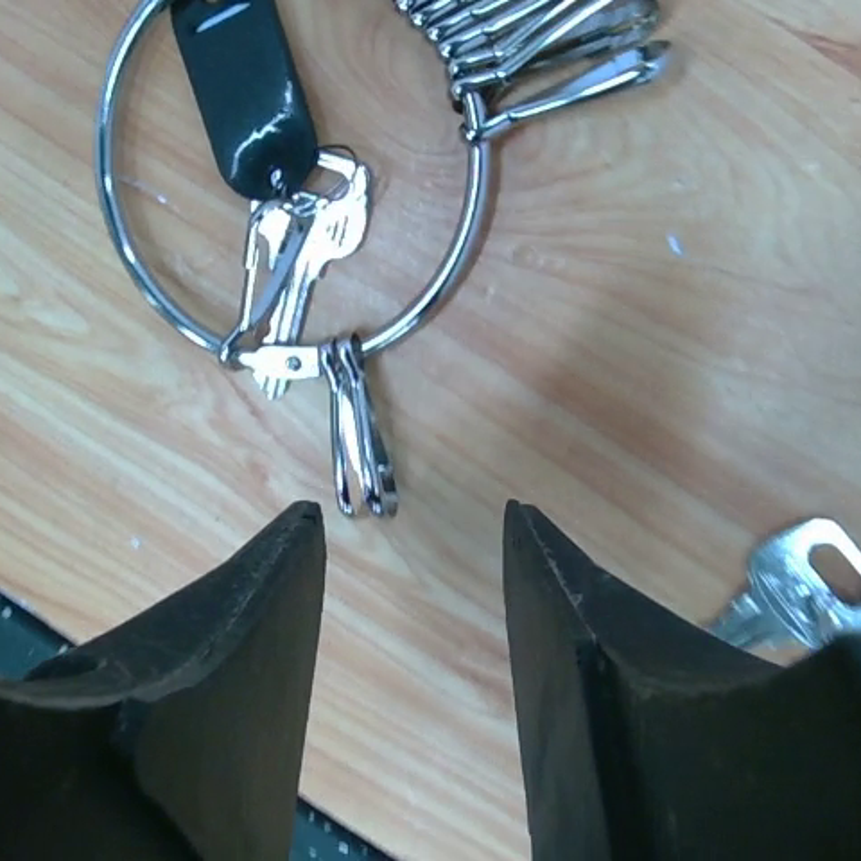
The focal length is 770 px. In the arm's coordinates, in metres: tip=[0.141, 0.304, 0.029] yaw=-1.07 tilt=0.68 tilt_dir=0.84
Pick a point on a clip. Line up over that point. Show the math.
Clip: pixel (359, 440)
Spot straight below the gripper: (411, 488)
Offset right in the image ≈ -0.011 m
Offset up in the image ≈ 0.012 m
Image right, in the arm's axes = (cos(yaw), sin(yaw)) = (cos(-1.07), sin(-1.07)) = (0.480, -0.877)
Image up, in the arm's axes = (-sin(yaw), cos(yaw)) = (0.877, 0.480)
Move = offset right × image right + offset up × image up = -0.011 × (0.480, -0.877) + 0.012 × (0.877, 0.480) = (0.005, 0.015) m
Target = tip + move = (0.141, 0.304) + (0.005, 0.015) = (0.146, 0.319) m
Distance to move = √(0.005² + 0.015²) = 0.016 m
Lined up before the move (within 0.02 m)? 0.016 < 0.02, so yes
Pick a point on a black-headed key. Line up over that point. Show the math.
Black-headed key: pixel (237, 79)
Spot straight below the gripper: (411, 488)
Offset right in the image ≈ -0.033 m
Offset up in the image ≈ 0.084 m
Image right, in the arm's axes = (cos(yaw), sin(yaw)) = (cos(-1.07), sin(-1.07)) = (0.480, -0.877)
Image up, in the arm's axes = (-sin(yaw), cos(yaw)) = (0.877, 0.480)
Move = offset right × image right + offset up × image up = -0.033 × (0.480, -0.877) + 0.084 × (0.877, 0.480) = (0.058, 0.069) m
Target = tip + move = (0.141, 0.304) + (0.058, 0.069) = (0.199, 0.373) m
Distance to move = √(0.058² + 0.069²) = 0.090 m
Lined up before the move (within 0.02 m)? 0.090 ≥ 0.02, so no
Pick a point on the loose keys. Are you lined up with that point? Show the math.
Loose keys: pixel (802, 591)
Spot straight below the gripper: (411, 488)
Offset right in the image ≈ 0.079 m
Offset up in the image ≈ -0.014 m
Image right, in the arm's axes = (cos(yaw), sin(yaw)) = (cos(-1.07), sin(-1.07)) = (0.480, -0.877)
Image up, in the arm's axes = (-sin(yaw), cos(yaw)) = (0.877, 0.480)
Move = offset right × image right + offset up × image up = 0.079 × (0.480, -0.877) + (-0.014) × (0.877, 0.480) = (0.026, -0.076) m
Target = tip + move = (0.141, 0.304) + (0.026, -0.076) = (0.167, 0.228) m
Distance to move = √(0.026² + (-0.076)²) = 0.080 m
Lined up (within 0.02 m)? 0.080 ≥ 0.02, so no
